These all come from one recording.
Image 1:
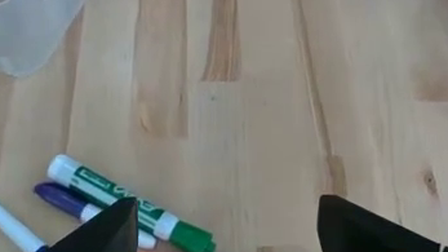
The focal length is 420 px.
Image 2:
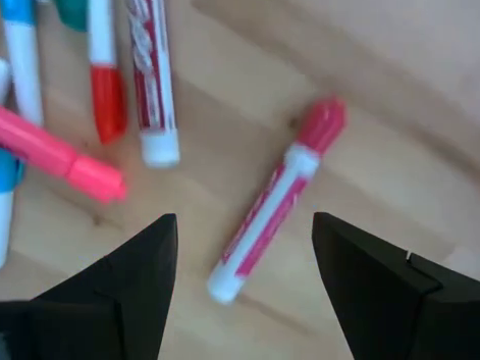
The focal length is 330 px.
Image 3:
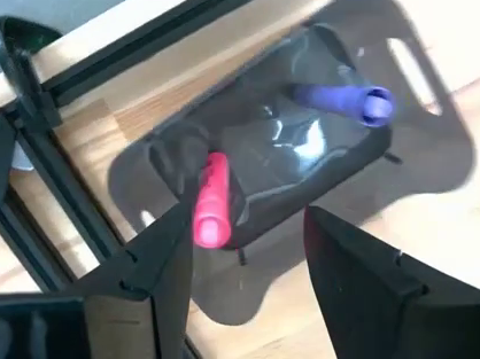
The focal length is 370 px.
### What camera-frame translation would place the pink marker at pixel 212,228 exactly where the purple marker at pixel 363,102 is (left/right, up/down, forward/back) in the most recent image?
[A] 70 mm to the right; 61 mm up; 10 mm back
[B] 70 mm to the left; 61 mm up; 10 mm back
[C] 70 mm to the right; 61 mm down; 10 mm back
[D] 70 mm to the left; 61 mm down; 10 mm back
[A]

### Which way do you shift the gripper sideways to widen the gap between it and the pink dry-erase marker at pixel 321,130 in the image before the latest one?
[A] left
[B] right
[A]

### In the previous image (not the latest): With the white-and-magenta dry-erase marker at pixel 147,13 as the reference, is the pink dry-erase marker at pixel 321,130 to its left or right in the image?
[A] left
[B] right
[B]

